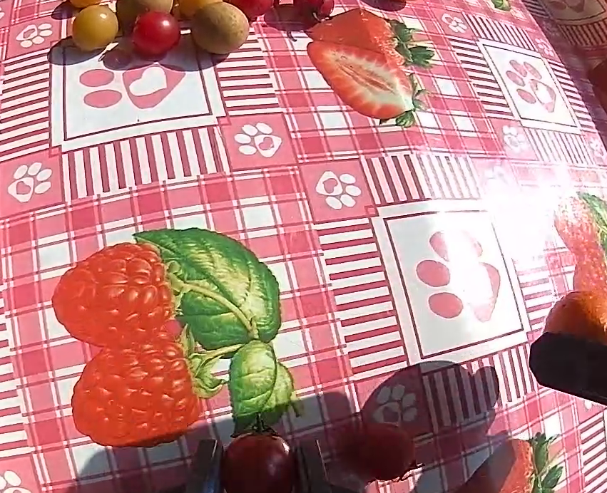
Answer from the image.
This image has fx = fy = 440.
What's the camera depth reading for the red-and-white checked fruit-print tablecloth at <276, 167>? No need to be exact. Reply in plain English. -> I'd say 19 cm.
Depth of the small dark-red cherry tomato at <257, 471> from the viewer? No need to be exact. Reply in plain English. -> Somewhere near 10 cm.
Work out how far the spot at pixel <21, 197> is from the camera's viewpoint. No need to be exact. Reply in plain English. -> 15 cm.
